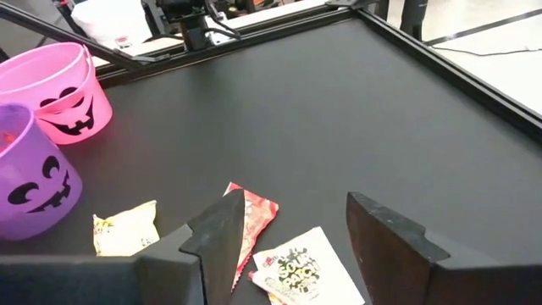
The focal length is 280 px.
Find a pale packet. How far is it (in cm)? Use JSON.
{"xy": [124, 232], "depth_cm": 30.6}
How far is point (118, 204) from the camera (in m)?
0.35
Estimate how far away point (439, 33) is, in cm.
221.5
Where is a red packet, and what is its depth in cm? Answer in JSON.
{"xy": [260, 207], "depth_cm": 31.2}
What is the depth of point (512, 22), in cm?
216.6
